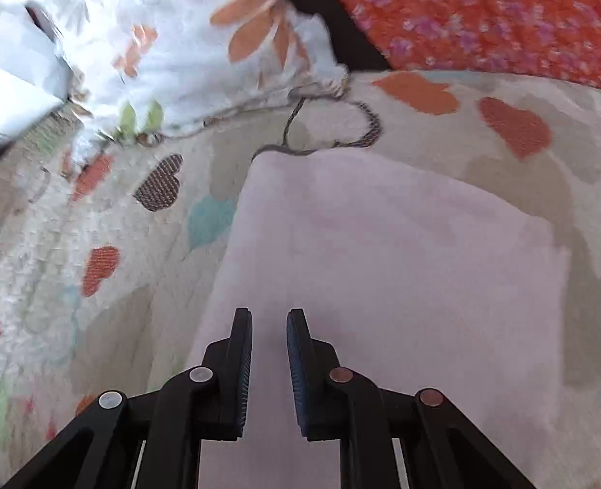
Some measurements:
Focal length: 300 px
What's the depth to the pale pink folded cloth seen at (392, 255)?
Its depth is about 5.9 in.
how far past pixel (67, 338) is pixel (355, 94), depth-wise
Estimated 2.8 in.
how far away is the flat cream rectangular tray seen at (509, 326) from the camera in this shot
I don't see any flat cream rectangular tray in this image.
